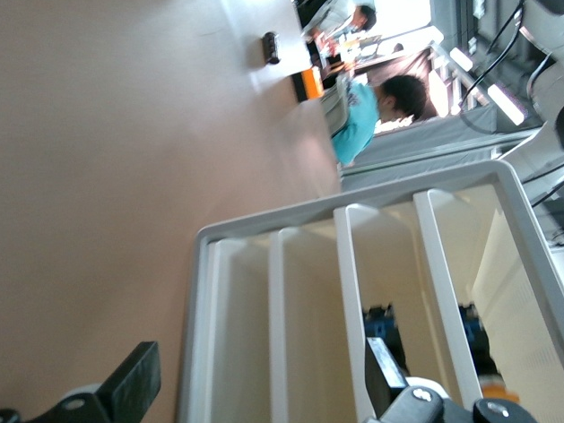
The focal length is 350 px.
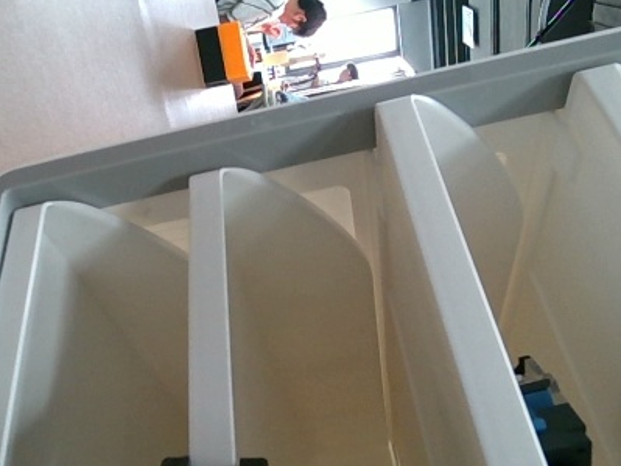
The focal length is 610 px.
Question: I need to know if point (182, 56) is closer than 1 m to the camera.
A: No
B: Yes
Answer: B

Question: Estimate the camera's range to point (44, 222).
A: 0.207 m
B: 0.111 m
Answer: A

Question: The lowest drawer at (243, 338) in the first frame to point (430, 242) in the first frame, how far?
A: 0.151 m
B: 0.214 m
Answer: B

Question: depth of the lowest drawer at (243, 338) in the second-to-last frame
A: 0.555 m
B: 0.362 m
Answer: B

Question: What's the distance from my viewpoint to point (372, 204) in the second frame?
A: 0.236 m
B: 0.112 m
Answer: A

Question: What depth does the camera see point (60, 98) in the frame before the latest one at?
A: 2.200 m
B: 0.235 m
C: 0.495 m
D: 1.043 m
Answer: B

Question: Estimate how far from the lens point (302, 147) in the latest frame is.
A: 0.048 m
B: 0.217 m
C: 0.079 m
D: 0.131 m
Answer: B

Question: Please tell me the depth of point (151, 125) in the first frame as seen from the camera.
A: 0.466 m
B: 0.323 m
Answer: B

